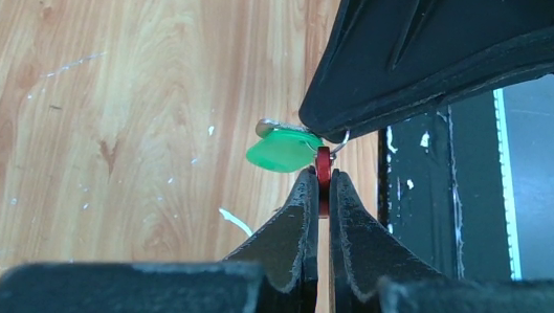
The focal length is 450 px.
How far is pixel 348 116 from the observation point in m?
0.144

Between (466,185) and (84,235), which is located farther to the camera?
(466,185)

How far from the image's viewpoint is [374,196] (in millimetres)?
365

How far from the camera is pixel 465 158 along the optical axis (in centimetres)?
39.3

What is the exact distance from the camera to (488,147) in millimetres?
403

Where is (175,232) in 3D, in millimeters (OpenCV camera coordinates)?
(-67, 51, 321)

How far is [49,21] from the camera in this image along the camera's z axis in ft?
1.091

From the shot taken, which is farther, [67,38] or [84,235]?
[67,38]

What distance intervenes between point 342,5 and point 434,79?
0.124 feet

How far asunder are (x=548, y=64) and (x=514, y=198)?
1.050ft

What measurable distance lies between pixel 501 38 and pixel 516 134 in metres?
0.346

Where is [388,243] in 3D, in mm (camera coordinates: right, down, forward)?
(22, 17, 89)

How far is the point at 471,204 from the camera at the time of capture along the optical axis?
0.384m

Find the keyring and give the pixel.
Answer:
[323, 168]

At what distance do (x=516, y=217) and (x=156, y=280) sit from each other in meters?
0.425

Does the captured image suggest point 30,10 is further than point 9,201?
Yes

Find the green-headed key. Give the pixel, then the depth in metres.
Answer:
(284, 150), 0.159 metres

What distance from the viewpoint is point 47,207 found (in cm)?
30.6

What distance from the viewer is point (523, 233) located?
390mm
